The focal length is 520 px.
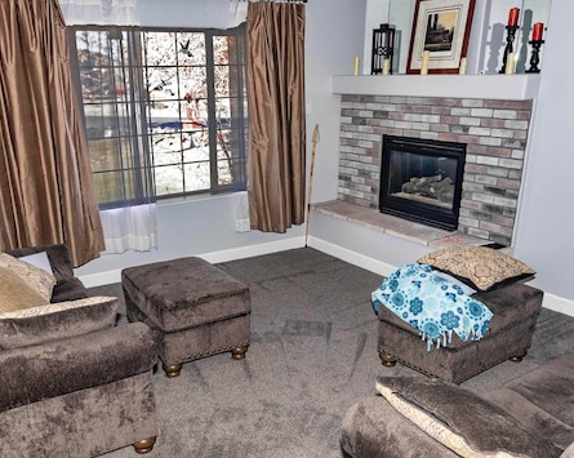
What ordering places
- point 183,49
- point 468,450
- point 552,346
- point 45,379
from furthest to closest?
point 183,49, point 552,346, point 45,379, point 468,450

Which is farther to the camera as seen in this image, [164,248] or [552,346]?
[164,248]

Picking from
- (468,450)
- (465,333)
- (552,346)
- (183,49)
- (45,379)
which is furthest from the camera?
(183,49)

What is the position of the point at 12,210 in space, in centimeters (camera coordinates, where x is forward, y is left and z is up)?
(365, 192, 13)

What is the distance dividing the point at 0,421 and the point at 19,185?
205 centimetres

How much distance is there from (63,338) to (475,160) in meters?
3.10

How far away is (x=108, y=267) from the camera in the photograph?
4.29m

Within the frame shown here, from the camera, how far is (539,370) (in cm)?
225

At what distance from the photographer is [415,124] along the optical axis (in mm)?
4348

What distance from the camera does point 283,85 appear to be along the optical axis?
4.47 metres

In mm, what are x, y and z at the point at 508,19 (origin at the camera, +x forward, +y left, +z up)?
(3569, -1548, 1459)

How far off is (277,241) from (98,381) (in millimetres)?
3045

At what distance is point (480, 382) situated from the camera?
2.94 m

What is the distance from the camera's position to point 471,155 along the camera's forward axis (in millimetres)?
3966

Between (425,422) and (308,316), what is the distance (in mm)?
2218

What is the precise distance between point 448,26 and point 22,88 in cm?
313

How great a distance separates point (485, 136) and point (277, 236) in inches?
83.9

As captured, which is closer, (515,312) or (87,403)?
(87,403)

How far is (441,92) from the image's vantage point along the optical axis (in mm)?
3985

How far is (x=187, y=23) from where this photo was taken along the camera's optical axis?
404 centimetres

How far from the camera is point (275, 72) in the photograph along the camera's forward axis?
174 inches

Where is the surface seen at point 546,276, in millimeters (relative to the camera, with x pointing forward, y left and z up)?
(3791, -1866, -339)
